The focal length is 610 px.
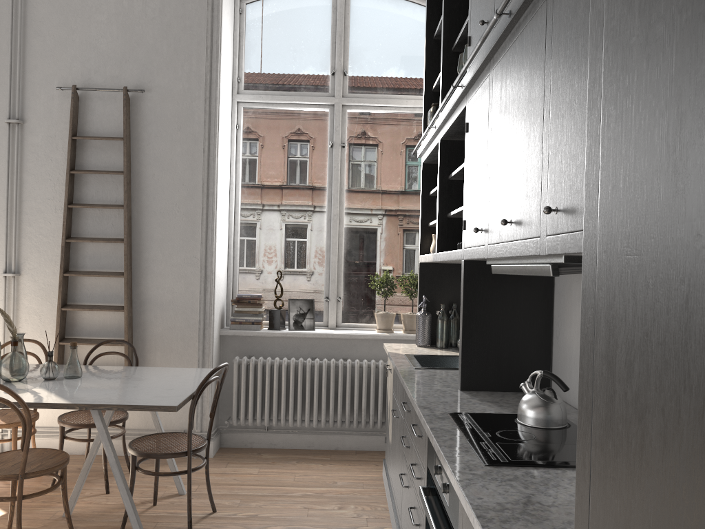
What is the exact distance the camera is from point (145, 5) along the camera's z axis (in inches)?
183

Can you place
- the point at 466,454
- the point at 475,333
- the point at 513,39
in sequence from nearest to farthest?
the point at 466,454 → the point at 513,39 → the point at 475,333

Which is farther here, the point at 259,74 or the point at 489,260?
the point at 259,74

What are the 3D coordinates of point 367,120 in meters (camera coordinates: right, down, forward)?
(0.13, -1.27, 5.19)

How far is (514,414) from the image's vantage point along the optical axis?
2261mm

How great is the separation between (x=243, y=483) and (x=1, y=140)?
3.14 m

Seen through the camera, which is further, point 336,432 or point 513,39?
point 336,432

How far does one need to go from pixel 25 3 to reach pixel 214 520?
13.2 ft

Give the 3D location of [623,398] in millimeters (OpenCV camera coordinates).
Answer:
(315, 150, 711)

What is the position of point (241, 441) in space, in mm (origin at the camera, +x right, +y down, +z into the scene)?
(-899, 1385, 4934)

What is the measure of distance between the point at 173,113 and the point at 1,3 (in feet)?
5.07

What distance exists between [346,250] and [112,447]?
8.50ft

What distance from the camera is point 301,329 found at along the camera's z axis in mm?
5002

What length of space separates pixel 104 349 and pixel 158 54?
2.29 metres

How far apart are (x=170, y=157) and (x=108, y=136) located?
0.49 meters

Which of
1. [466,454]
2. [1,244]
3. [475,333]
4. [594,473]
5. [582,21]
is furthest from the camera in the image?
[1,244]

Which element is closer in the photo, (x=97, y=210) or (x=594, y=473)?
(x=594, y=473)

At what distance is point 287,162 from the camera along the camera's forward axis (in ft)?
17.0

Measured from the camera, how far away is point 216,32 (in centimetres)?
466

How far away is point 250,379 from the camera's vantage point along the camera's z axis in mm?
4772

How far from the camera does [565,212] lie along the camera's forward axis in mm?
1470

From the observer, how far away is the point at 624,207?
72cm

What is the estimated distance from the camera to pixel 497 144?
2.16m
